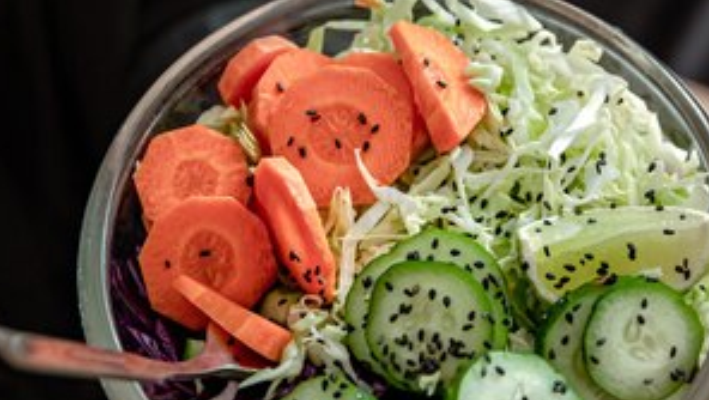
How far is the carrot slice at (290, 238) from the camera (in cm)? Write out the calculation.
Edges: (267, 156), (327, 301)
Actual span ≈ 7.2 cm
Span in the image = √((327 - 267)² + (301 - 156)²) = 157 px
Focal length ≈ 1590 px
Depth = focal length × actual span / span in the image = 1590 × 7.2 / 157 = 72.9 cm
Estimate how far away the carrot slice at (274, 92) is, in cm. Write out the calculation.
Edges: (324, 55), (265, 152)
Actual span ≈ 5.7 cm
Span in the image = √((324 - 265)² + (152 - 55)²) = 114 px
Depth = focal length × actual span / span in the image = 1590 × 5.7 / 114 = 79.5 cm
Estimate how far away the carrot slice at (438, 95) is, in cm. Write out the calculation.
Edges: (402, 21), (453, 150)
Actual span ≈ 6.7 cm
Span in the image = √((453 - 402)² + (150 - 21)²) = 139 px
Depth = focal length × actual span / span in the image = 1590 × 6.7 / 139 = 76.6 cm
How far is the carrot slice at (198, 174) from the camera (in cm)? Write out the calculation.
Edges: (134, 185), (246, 156)
Actual span ≈ 5.6 cm
Span in the image = √((246 - 134)² + (185 - 156)²) = 116 px
Depth = focal length × actual span / span in the image = 1590 × 5.6 / 116 = 76.8 cm
